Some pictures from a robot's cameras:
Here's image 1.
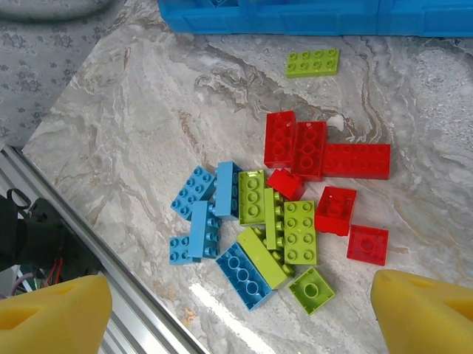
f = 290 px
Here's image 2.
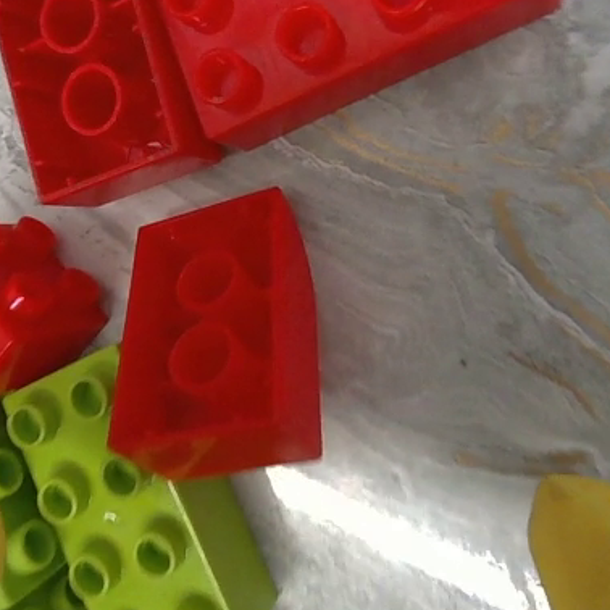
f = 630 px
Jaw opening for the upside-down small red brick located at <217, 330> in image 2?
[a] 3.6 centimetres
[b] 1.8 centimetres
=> a
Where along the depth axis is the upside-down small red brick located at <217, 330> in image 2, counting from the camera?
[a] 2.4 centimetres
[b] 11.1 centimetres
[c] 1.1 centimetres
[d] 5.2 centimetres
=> b
